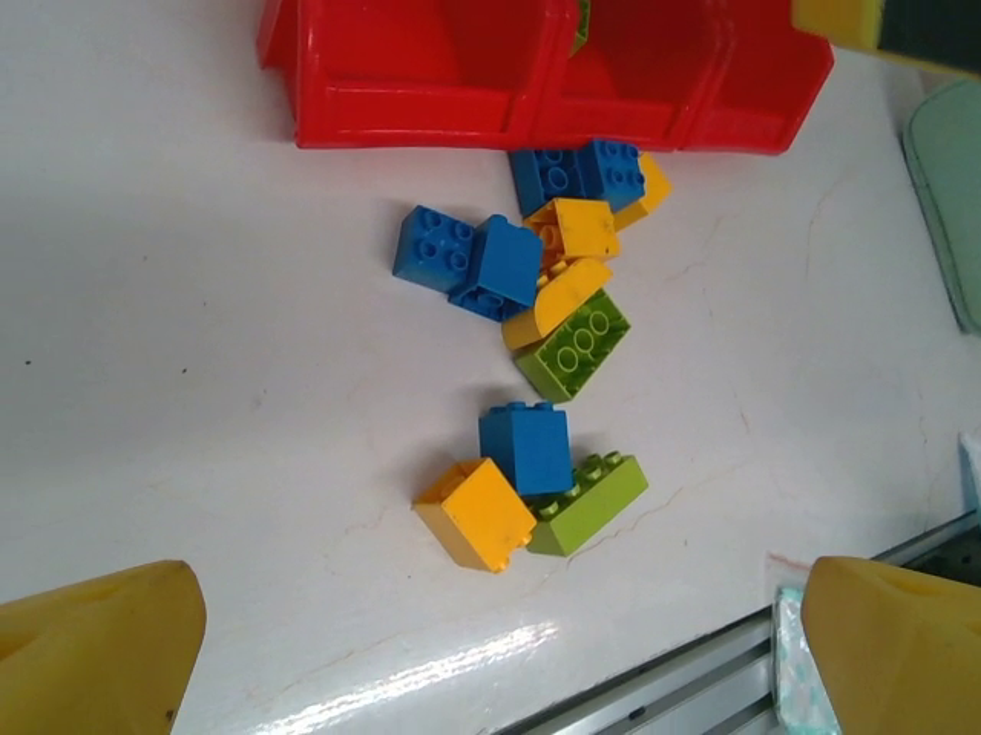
The TCP must translate sideways to align with the orange-yellow studded plastic brick located at (471, 509), by 1.1 cm to the left.
Measured against the yellow brick located at (570, 287) and the blue lego located at (526, 437), the gripper tips sit closer to the blue lego.
The blue brick located at (498, 290) sits 28.5 cm from the camera.
